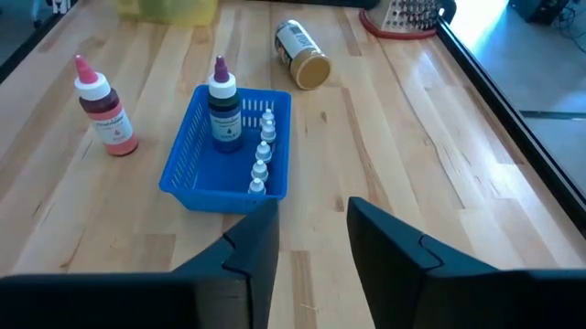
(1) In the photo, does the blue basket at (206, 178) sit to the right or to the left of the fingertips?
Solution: left
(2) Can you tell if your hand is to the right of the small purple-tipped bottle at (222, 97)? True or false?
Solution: true
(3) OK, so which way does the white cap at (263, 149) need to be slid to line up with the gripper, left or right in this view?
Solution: right
